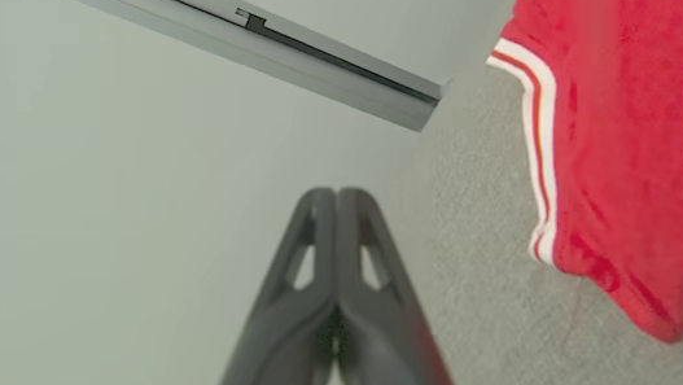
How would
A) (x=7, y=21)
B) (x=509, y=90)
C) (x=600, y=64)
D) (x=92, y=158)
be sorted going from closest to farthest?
(x=600, y=64) → (x=509, y=90) → (x=7, y=21) → (x=92, y=158)

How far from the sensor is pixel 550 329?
236 mm

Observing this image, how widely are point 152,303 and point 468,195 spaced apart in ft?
2.433

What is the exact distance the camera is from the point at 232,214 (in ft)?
2.852

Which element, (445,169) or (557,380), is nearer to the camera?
(557,380)

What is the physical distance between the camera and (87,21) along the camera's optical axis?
0.703m

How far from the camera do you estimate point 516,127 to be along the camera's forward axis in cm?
31.5

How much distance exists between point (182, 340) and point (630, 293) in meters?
0.922

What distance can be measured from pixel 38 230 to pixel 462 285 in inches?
29.00

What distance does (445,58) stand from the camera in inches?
29.81

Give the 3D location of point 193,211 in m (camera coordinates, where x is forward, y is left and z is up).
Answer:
(0.864, 0.201, -0.026)

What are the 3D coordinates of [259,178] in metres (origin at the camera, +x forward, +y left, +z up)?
(0.834, 0.108, 0.019)

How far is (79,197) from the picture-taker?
84.2 cm

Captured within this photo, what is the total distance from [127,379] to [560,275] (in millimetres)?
978

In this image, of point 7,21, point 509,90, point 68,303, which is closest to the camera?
point 509,90

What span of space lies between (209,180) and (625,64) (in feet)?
2.296

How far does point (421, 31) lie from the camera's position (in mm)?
735

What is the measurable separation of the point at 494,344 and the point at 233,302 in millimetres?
744

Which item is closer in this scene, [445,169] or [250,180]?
[445,169]

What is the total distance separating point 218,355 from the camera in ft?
3.413

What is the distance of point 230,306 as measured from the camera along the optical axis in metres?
0.970

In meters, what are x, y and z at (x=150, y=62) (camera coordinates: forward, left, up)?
(0.735, 0.222, 0.151)

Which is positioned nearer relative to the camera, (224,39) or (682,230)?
(682,230)
